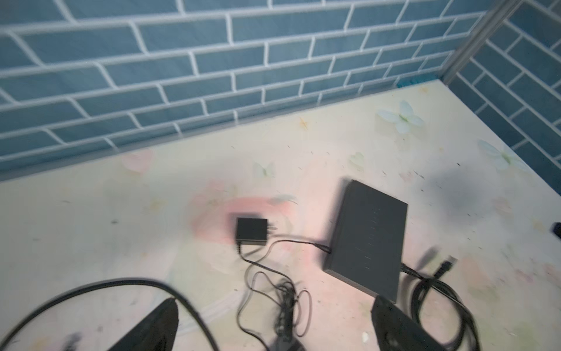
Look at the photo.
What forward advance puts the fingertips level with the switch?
0.184 m

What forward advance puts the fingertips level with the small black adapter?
0.180 m

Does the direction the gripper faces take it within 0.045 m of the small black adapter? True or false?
False

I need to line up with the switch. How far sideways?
0.155 m to the right

